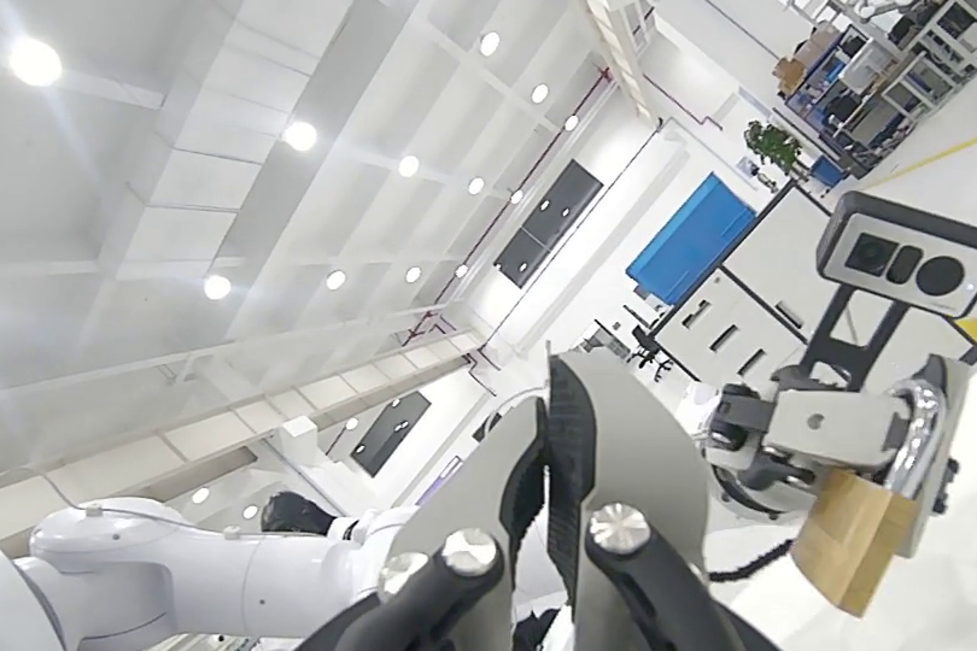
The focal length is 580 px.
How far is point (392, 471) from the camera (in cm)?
642.5
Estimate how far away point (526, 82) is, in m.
5.561
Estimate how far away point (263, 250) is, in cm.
436.1
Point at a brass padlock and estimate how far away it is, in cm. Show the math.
Pixel: (856, 539)
Edge pixels: (814, 585), (948, 408)
Apparent span = √((948 − 814)² + (585 − 408)²) = 222 px
Actual span ≈ 6.0 cm
Distance from the camera = focal length × actual span ÷ apparent span = 580 × 6.0 ÷ 222 = 15.7 cm
